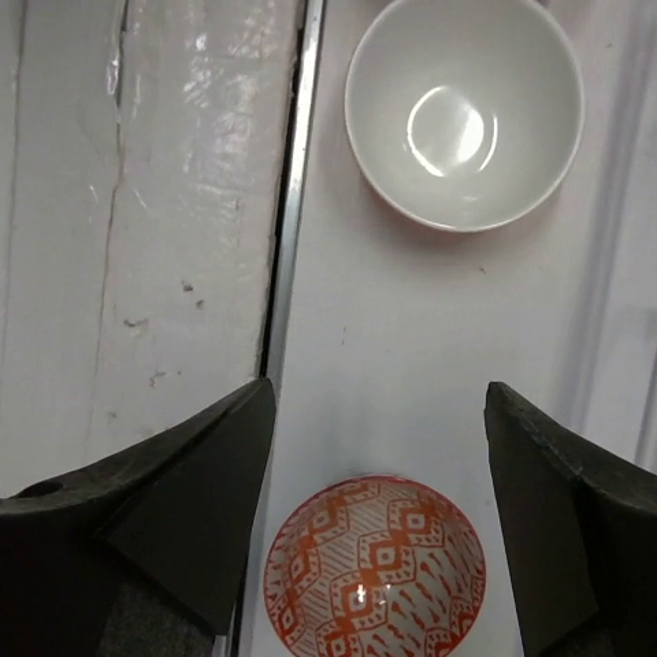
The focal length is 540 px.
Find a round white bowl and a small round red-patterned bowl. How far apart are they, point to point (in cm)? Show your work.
Round white bowl: pixel (464, 108), depth ≈ 30.6 cm
Small round red-patterned bowl: pixel (374, 568), depth ≈ 32.5 cm
Difference across the image ≈ 27.6 cm
Depth difference = 32.5 − 30.6 = 1.9 cm
Total distance = √(difference across the image² + depth difference²) = √(27.6² + 1.9²) = 27.7 cm
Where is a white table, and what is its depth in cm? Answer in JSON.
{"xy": [398, 329], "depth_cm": 31.9}
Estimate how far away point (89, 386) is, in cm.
30.6
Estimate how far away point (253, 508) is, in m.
0.130
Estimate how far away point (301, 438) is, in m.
0.322
